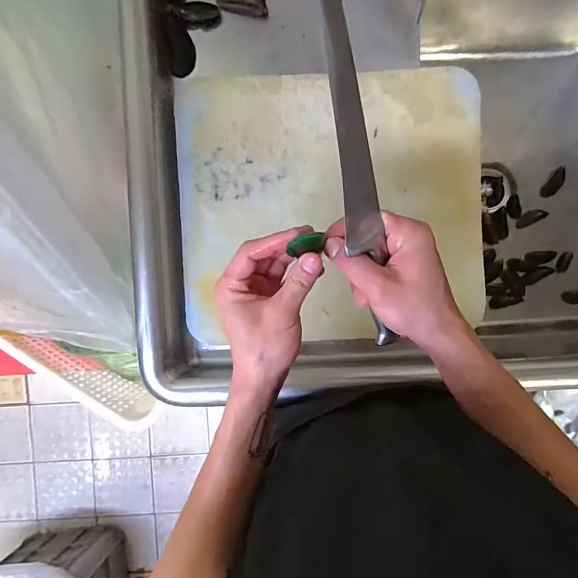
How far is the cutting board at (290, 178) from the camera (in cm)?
52.5
